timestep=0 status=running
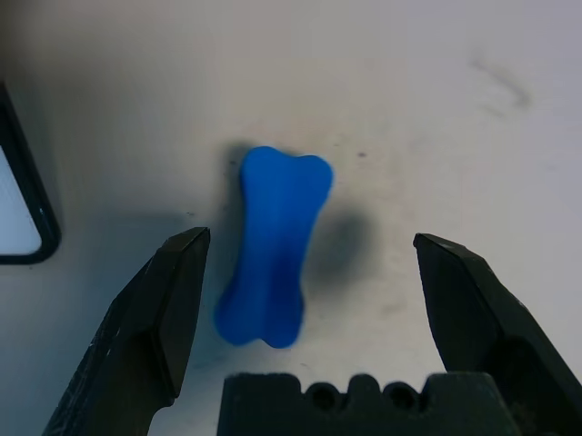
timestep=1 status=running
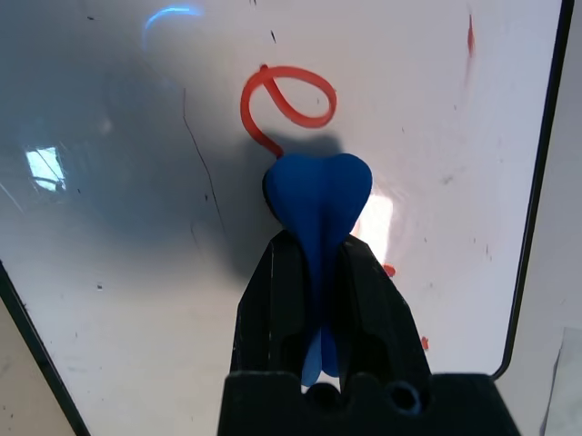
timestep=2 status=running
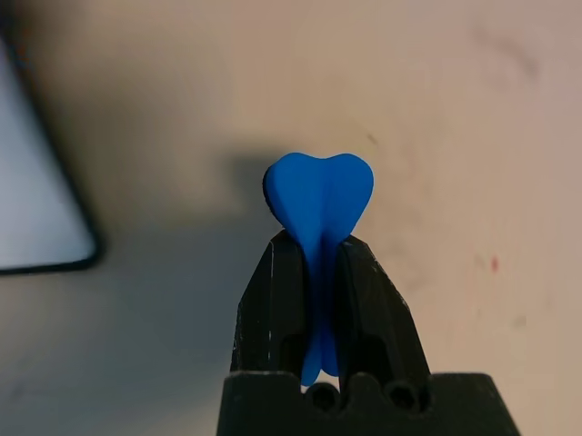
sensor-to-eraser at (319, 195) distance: 10.9 cm.
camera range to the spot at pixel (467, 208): 15.1 cm.
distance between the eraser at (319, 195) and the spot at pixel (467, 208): 7.9 cm.
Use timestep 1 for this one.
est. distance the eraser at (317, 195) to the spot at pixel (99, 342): 10.4 cm.
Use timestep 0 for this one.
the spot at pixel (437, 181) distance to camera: 14.7 cm.
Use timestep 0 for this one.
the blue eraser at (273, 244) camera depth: 13.5 cm.
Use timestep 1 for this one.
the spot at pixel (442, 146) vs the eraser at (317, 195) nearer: The eraser at (317, 195).
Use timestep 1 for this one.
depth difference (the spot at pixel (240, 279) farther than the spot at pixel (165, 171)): 2.0 cm.
